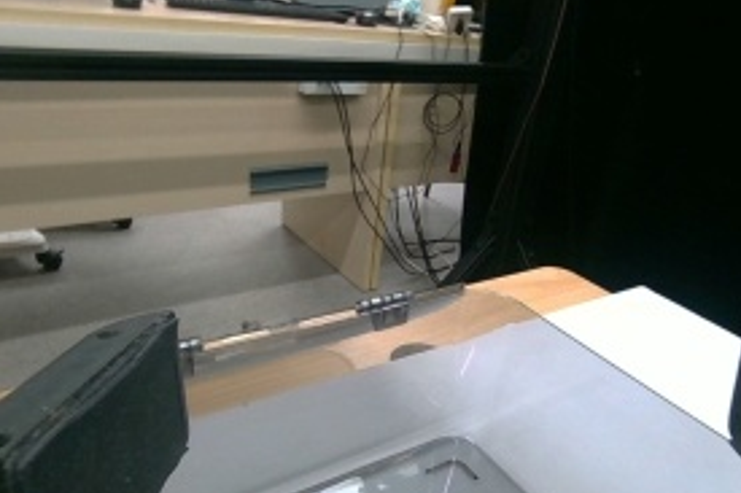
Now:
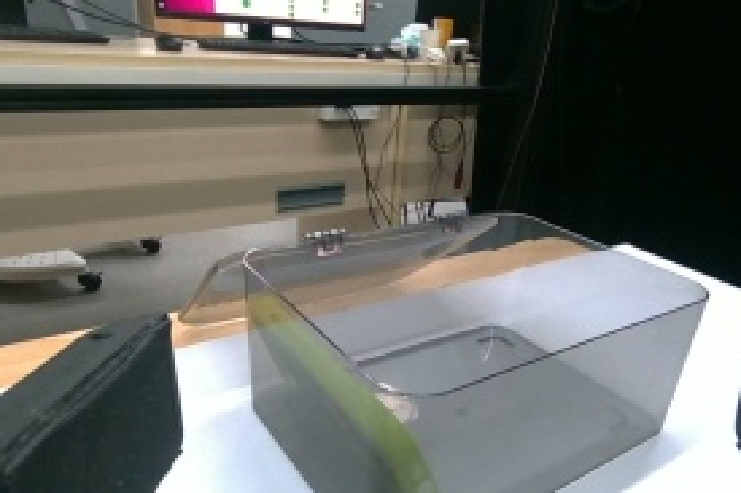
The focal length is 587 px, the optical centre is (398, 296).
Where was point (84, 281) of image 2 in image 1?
[43, 260]
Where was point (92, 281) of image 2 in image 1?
[52, 260]
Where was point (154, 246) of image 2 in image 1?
[125, 222]
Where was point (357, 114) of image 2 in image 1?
[341, 89]
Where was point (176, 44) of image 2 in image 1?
[134, 0]
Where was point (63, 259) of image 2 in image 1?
[19, 236]
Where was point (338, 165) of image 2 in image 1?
[320, 144]
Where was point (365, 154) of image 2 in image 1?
[349, 134]
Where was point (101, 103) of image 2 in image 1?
[20, 72]
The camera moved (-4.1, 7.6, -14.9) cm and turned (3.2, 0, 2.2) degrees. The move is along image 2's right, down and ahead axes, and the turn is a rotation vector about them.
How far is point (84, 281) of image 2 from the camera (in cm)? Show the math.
In image 1: (43, 260)
Lens distortion: small
Corrected for the turn = (43, 260) rotated by (-3.2, 0, -2.2) degrees = (43, 306)
Parallax in x = 43 - 84 = -41 px
Pixels from centre = 43 - 398 = -355 px
Depth = (focal length * move right - pixels from centre * move ahead) / parallax = (587 * (-4.1) - (-355) * (-14.9)) / (-41) = (-2406.7 - 5289.5) / (-41) = -7696.2 / (-41) = 187.7 cm
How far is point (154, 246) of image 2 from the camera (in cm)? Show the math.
In image 1: (125, 222)
Lens distortion: small
Corrected for the turn = (125, 222) rotated by (-3.2, 0, -2.2) degrees = (124, 266)
Parallax in x = 124 - 154 = -30 px
Pixels from centre = 124 - 398 = -274 px
Depth = (focal length * move right - pixels from centre * move ahead) / parallax = (587 * (-4.1) - (-274) * (-14.9)) / (-30) = (-2406.7 - 4082.6) / (-30) = -6489.3 / (-30) = 216.3 cm
